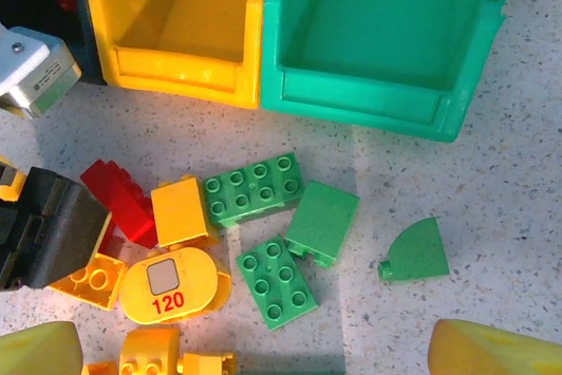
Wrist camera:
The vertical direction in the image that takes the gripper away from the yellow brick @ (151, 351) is up.
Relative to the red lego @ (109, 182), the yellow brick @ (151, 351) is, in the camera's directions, 3.5 cm to the right, 10.3 cm down and 2.8 cm back.
